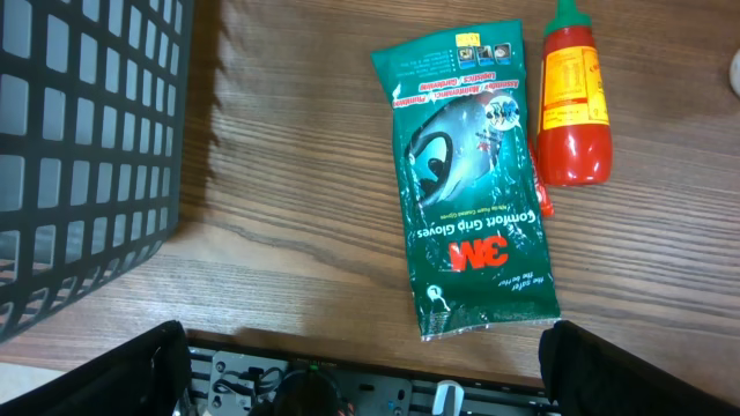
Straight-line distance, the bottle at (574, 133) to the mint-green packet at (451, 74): 5 inches.
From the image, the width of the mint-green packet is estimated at 5 inches.
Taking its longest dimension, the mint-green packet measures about 11 inches.
